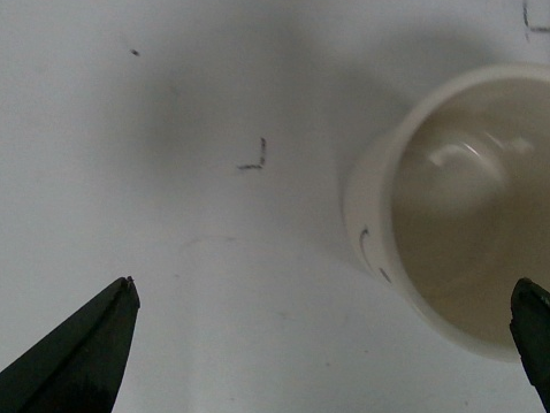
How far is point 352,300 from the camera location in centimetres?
22.3

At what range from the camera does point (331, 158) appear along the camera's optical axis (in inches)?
8.84

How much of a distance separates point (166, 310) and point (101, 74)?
0.387ft

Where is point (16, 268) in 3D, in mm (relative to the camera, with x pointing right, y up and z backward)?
(-121, -29, -216)

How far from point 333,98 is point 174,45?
83 mm

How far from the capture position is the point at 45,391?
0.068 m

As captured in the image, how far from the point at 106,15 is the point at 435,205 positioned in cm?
18.6

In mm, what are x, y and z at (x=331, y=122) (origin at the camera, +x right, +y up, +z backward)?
(28, 42, -225)

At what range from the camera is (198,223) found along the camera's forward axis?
0.220m

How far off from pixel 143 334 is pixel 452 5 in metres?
0.224

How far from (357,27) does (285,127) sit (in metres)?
0.063

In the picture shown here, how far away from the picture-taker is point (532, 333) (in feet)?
0.309

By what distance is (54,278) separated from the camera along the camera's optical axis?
0.710 feet

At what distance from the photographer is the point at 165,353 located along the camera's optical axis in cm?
21.8

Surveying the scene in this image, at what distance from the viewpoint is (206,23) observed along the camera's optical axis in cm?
22.3

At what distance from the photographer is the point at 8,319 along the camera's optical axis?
0.706 feet

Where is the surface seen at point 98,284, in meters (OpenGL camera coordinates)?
(-0.083, -0.037, -0.217)

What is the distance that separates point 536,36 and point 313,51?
0.116m
